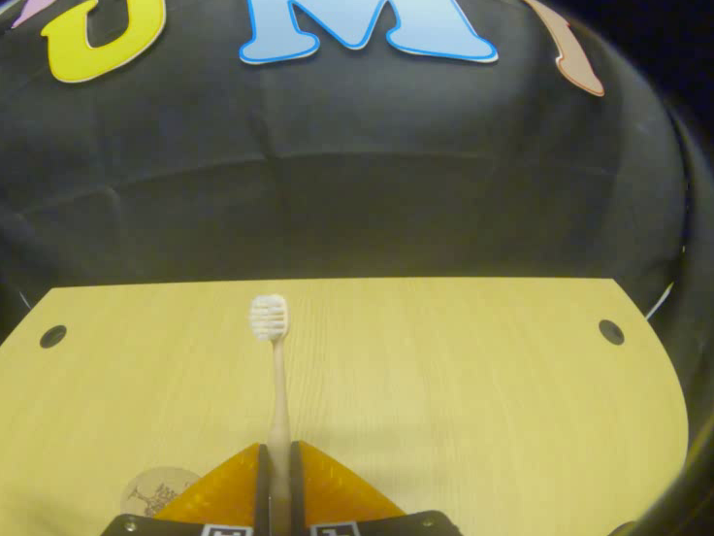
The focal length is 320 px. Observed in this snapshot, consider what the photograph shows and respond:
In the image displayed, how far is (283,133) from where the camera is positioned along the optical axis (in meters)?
0.398

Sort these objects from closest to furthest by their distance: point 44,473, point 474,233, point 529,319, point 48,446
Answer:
point 44,473, point 48,446, point 529,319, point 474,233

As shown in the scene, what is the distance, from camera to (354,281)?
0.468 meters

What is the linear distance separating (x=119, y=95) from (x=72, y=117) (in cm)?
12.5

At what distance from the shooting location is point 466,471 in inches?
8.28

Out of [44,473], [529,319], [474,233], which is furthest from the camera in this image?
[474,233]

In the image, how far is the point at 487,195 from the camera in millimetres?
435

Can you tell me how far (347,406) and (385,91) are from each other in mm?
434

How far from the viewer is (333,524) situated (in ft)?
0.194

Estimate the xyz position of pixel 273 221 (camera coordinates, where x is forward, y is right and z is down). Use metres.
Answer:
(0.467, -0.126, -0.083)

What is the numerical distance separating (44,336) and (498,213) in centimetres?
76.9

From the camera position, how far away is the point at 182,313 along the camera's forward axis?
384 mm

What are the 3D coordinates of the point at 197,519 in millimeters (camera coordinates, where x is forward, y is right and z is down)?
(54, -42, 85)

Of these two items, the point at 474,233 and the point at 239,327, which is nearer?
the point at 239,327

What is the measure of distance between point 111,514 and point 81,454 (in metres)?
0.088

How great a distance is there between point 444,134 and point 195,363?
0.466 m

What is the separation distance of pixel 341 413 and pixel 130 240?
51.1cm

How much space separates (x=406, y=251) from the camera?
0.486 meters

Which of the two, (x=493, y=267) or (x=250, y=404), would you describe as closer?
(x=250, y=404)

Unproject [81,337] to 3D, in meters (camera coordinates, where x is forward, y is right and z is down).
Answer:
(0.317, -0.402, 0.106)

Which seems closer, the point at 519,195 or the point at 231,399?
the point at 231,399

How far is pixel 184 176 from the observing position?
1.395 ft

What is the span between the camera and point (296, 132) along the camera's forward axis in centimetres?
39.7
